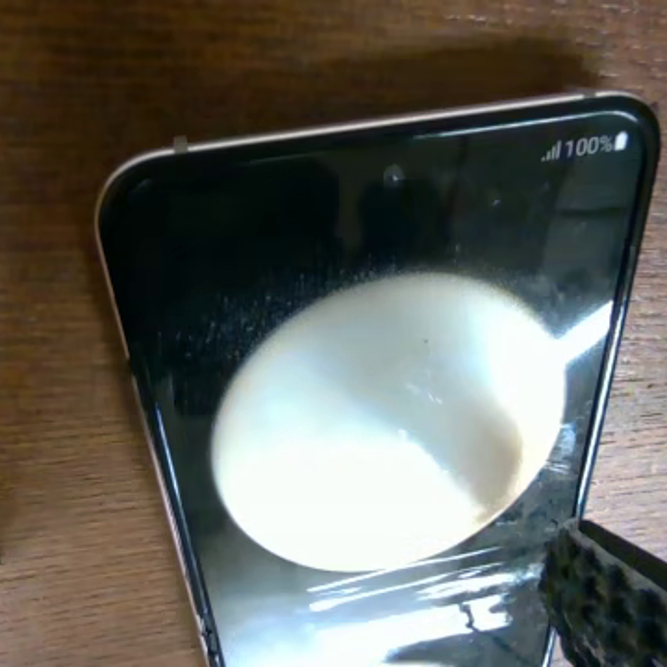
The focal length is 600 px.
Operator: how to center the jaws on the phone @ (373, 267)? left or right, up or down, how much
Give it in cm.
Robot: right 1.3, up 4.4
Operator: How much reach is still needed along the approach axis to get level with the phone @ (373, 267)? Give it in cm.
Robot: 0.7
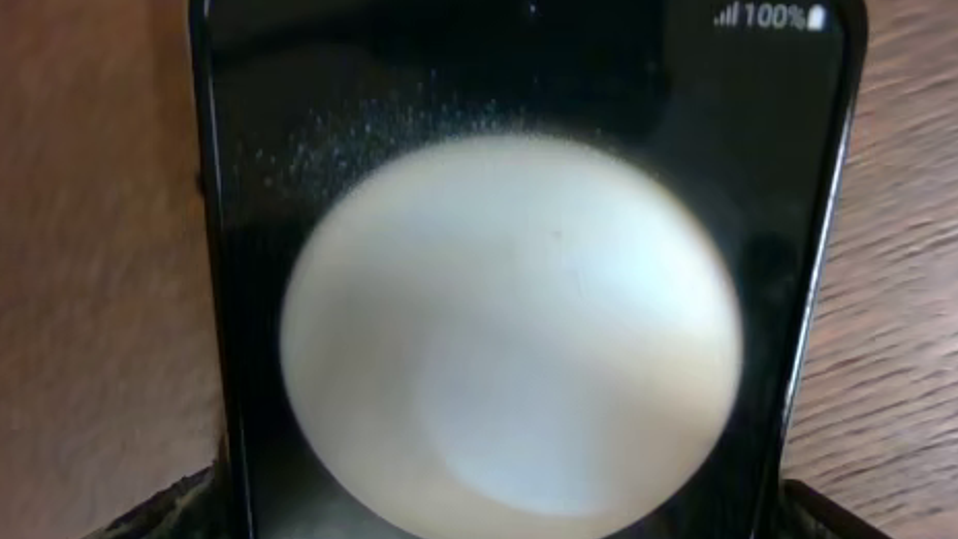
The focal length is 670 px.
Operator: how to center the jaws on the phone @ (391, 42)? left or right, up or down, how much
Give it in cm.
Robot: left 1.2, up 6.3
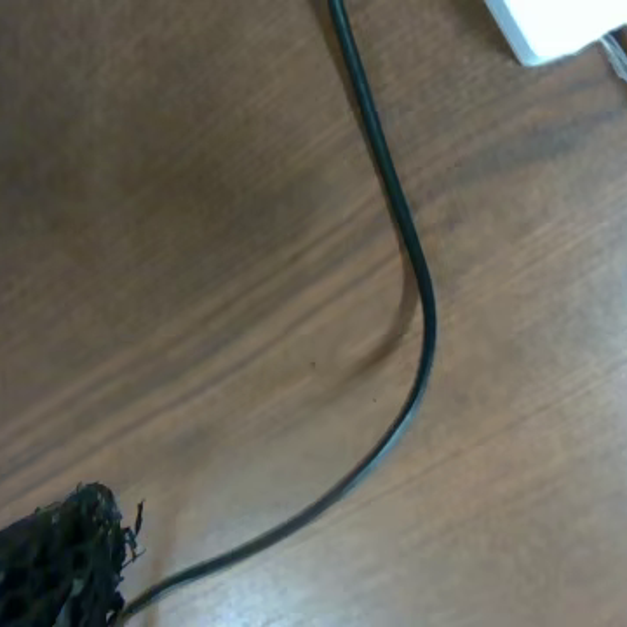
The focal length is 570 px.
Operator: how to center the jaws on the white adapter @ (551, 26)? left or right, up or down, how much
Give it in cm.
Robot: right 4.1, up 7.8
